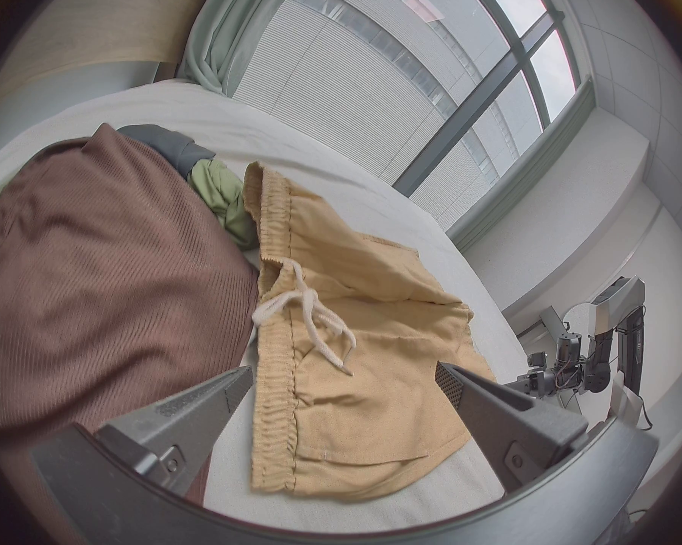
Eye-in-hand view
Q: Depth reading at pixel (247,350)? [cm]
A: 14.3
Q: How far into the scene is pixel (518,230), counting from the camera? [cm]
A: 148.8
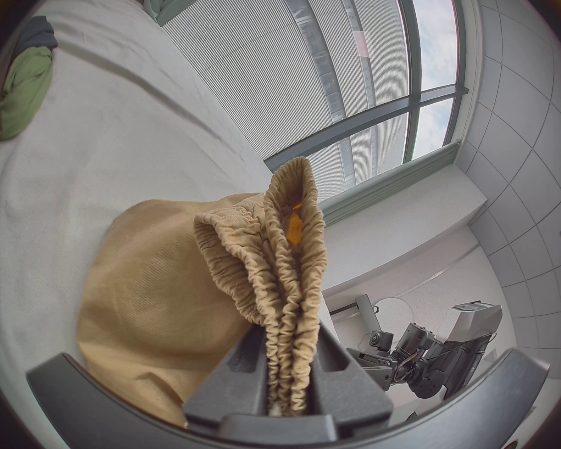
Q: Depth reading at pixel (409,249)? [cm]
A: 158.0
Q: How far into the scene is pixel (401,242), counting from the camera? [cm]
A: 164.4
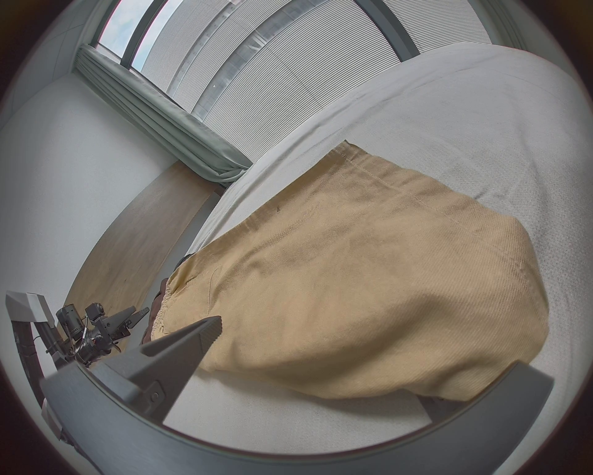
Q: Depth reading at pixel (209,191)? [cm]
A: 113.8
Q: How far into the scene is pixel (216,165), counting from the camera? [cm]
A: 106.1
